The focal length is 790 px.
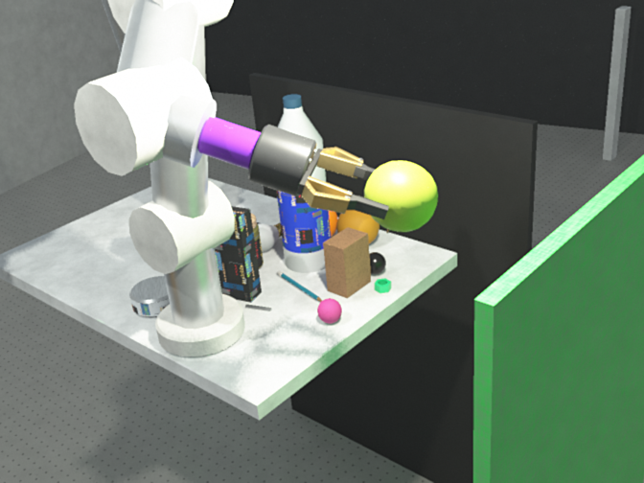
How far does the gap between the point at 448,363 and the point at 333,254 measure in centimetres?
75.1

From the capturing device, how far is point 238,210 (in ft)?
4.20

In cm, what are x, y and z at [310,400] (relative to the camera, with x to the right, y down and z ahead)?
(-3.7, 48.3, 239.3)

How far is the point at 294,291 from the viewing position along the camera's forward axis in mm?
1351

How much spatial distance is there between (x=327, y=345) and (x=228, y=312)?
0.550 feet

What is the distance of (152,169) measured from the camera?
1094 mm

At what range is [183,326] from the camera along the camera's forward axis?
1214mm

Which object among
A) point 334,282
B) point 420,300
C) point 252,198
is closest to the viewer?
point 334,282

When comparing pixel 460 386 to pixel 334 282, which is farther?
pixel 460 386

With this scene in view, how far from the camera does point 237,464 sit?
2.29 meters

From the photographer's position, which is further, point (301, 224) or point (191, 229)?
point (301, 224)

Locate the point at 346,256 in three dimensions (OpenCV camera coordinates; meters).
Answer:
(0.040, 0.024, 1.283)

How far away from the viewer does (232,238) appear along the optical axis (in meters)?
1.28

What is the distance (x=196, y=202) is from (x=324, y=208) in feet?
1.12

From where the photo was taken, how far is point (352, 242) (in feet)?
4.23

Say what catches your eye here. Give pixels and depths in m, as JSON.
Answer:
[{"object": "pencil", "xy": [299, 286], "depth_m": 1.352}, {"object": "ball", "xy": [377, 263], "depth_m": 1.355}, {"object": "box", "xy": [347, 262], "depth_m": 1.290}]

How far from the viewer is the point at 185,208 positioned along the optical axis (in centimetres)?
111.2

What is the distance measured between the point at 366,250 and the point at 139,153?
56.4 centimetres
